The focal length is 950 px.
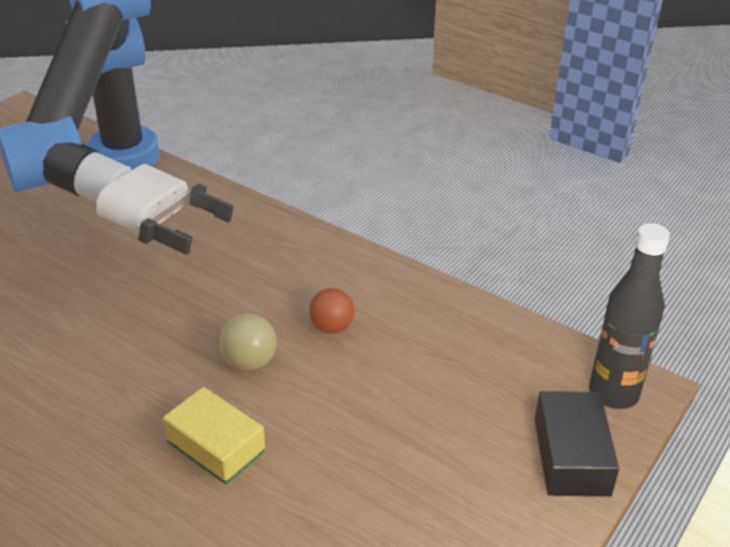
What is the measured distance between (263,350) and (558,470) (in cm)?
35.8

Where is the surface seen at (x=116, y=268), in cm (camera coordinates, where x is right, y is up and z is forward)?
(-33.5, 0.6, 128.6)

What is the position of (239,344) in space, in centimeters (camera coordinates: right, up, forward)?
(-14.5, -8.1, 109.6)

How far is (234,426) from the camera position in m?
1.015

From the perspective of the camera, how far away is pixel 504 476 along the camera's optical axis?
1.020m

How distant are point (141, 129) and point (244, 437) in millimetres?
677

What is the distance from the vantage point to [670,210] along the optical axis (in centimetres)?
271.7

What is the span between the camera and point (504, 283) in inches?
96.52

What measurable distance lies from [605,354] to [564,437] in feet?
0.386

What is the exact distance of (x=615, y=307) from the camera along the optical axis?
1.022 m

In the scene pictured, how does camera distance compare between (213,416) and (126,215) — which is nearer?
(213,416)

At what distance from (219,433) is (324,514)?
0.458ft

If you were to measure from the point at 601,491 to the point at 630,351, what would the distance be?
156mm

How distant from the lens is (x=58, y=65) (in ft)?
3.974

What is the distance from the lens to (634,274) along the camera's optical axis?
0.999 metres

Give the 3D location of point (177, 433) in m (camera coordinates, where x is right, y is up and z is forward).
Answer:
(-0.201, -0.172, 1.021)

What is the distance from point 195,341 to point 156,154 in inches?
16.61

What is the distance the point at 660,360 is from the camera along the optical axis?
88.06 inches

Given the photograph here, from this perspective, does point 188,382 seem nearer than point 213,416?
No

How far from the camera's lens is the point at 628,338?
1.030m
